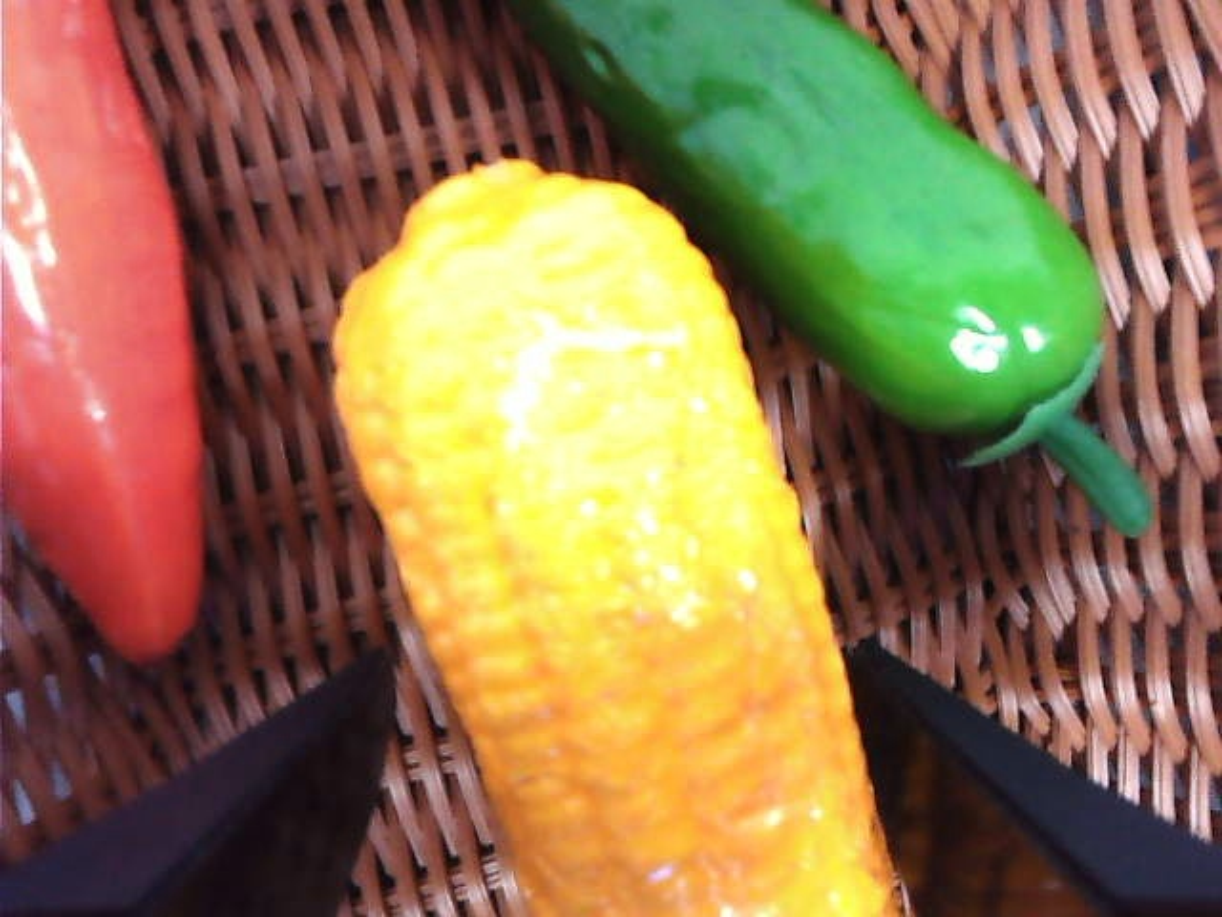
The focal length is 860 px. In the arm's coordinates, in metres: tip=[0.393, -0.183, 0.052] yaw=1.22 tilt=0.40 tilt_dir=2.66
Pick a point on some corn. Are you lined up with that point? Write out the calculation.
Corn: pixel (592, 553)
Where the gripper would land: (632, 667)
Offset right in the picture ≈ -0.006 m
Offset up in the picture ≈ 0.019 m
Picture right, in the arm's axes = (cos(yaw), sin(yaw)) = (cos(1.22), sin(1.22)) = (0.344, 0.939)
Picture up, in the arm's axes = (-sin(yaw), cos(yaw)) = (-0.939, 0.344)
Move = offset right · picture right + offset up · picture up = -0.006 · (0.344, 0.939) + 0.019 · (-0.939, 0.344) = (-0.020, 0.001) m
New position = tip + move = (0.393, -0.183) + (-0.020, 0.001) = (0.373, -0.182) m
Distance to move = √((-0.020)² + 0.001²) = 0.02002 m
Lined up (within 0.02 m)? 0.02002 ≥ 0.02, so no
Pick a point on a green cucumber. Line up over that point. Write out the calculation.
Green cucumber: pixel (842, 211)
Where the gripper would land: (632, 667)
Offset right in the picture ≈ 0.025 m
Offset up in the picture ≈ 0.059 m
Picture right, in the arm's axes = (cos(yaw), sin(yaw)) = (cos(1.22), sin(1.22)) = (0.344, 0.939)
Picture up, in the arm's axes = (-sin(yaw), cos(yaw)) = (-0.939, 0.344)
Move = offset right · picture right + offset up · picture up = 0.025 · (0.344, 0.939) + 0.059 · (-0.939, 0.344) = (-0.047, 0.044) m
New position = tip + move = (0.393, -0.183) + (-0.047, 0.044) = (0.346, -0.139) m
Distance to move = √((-0.047)² + 0.044²) = 0.064 m
Lined up already (within 0.02 m)? 0.064 ≥ 0.02, so no
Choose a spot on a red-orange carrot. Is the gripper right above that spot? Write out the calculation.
Red-orange carrot: pixel (86, 344)
Where the gripper would land: (632, 667)
Offset right in the picture ≈ -0.067 m
Offset up in the picture ≈ 0.044 m
Picture right, in the arm's axes = (cos(yaw), sin(yaw)) = (cos(1.22), sin(1.22)) = (0.344, 0.939)
Picture up, in the arm's axes = (-sin(yaw), cos(yaw)) = (-0.939, 0.344)
Move = offset right · picture right + offset up · picture up = -0.067 · (0.344, 0.939) + 0.044 · (-0.939, 0.344) = (-0.064, -0.048) m
New position = tip + move = (0.393, -0.183) + (-0.064, -0.048) = (0.329, -0.231) m
Distance to move = √((-0.064)² + (-0.048)²) = 0.080 m
Lined up (within 0.02 m)? 0.080 ≥ 0.02, so no
